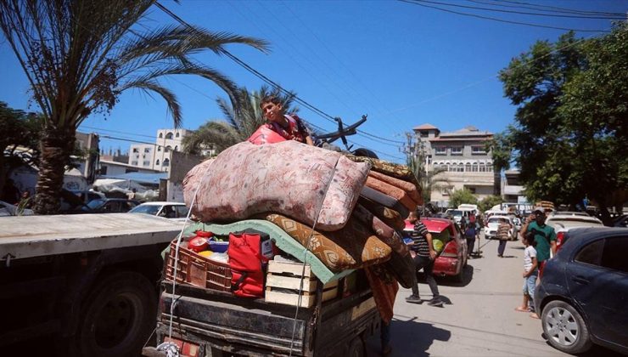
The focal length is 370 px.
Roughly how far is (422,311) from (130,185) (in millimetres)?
28927

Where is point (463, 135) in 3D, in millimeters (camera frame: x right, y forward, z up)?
(25348, 62094, 7253)

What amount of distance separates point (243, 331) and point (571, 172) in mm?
22092

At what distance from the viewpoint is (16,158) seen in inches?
697

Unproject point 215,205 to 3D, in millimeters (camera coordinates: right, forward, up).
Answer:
(-912, 3412, -249)

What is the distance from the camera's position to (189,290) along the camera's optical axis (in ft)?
10.3

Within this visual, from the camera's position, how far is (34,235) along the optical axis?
3260 millimetres

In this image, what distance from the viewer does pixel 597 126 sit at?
13.1 meters

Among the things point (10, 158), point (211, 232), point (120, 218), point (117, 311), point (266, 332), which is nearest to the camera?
point (266, 332)

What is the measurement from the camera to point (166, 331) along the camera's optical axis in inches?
125

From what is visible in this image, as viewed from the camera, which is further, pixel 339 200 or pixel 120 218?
pixel 120 218

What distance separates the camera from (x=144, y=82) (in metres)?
8.35

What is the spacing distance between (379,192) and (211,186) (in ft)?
5.38

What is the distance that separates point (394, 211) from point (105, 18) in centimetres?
663

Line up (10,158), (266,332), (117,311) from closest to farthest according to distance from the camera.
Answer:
(266,332), (117,311), (10,158)

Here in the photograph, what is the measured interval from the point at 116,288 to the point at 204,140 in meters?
14.1

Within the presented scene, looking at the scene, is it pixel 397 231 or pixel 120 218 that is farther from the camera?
pixel 120 218

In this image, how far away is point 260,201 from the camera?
10.3 ft

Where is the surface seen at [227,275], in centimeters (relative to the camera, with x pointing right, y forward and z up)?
(-69, 294, -78)

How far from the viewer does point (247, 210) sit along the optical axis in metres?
3.24

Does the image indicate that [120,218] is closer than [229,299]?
No

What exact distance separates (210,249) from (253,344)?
0.93 m

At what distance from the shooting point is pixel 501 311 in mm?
7266
